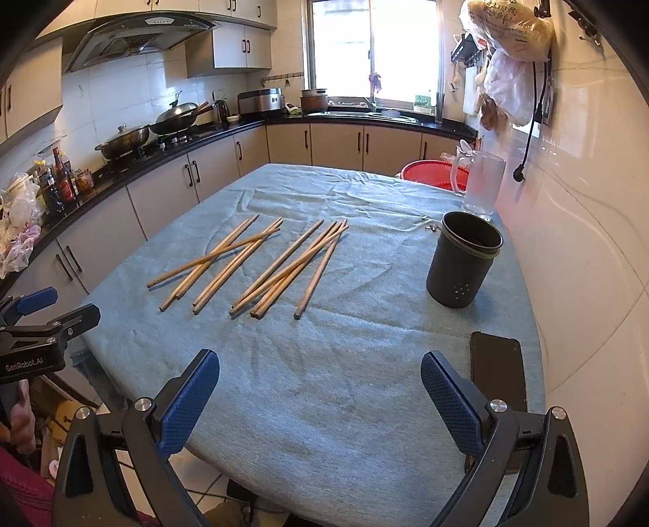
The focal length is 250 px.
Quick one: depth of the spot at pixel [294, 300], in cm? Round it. 31cm
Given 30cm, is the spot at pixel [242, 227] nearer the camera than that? nope
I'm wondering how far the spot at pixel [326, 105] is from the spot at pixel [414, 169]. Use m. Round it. 1.30m
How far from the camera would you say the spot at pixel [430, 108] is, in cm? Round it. 148cm
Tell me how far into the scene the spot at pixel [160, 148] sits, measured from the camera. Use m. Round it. 1.06m
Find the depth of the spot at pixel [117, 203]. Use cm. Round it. 76cm
